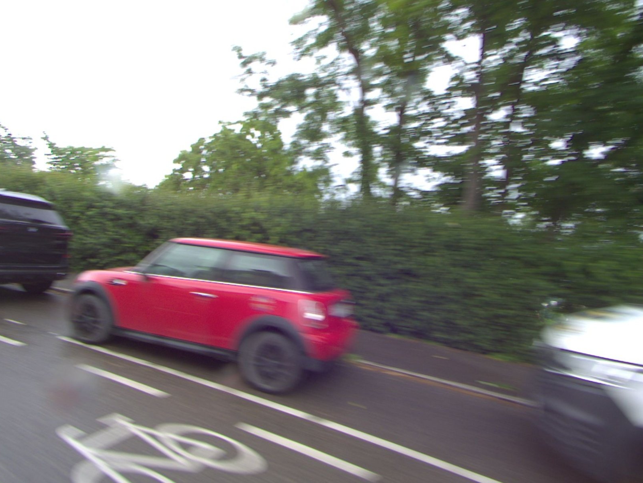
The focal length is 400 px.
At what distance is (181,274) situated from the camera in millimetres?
4399

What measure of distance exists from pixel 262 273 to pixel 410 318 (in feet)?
12.6

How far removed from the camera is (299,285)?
397 cm

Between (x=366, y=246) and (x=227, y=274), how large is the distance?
3.61 metres

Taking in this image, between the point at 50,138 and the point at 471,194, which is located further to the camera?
the point at 50,138

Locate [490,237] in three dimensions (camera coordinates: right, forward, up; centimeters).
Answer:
(285, 678, 6)

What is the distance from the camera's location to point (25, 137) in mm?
16000

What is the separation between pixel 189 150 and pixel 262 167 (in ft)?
14.7

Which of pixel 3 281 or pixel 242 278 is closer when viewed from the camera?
pixel 242 278

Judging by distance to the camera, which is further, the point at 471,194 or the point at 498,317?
the point at 471,194

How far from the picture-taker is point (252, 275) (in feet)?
14.1

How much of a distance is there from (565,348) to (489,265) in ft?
12.1

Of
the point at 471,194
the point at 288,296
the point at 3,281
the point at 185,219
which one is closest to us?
the point at 288,296

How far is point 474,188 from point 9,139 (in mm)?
17911

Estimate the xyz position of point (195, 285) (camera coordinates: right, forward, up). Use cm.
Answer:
(-138, 428, -47)

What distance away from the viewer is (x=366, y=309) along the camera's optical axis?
751cm

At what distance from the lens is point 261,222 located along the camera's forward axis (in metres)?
8.29

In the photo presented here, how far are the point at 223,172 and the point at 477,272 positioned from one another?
18925mm

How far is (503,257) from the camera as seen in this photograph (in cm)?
661

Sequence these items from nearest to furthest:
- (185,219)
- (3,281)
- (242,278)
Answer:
(242,278)
(3,281)
(185,219)

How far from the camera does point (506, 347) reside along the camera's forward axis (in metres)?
6.55

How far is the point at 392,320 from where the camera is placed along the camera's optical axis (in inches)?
288

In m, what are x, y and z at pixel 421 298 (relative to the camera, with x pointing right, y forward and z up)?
(1.76, 7.04, -0.96)
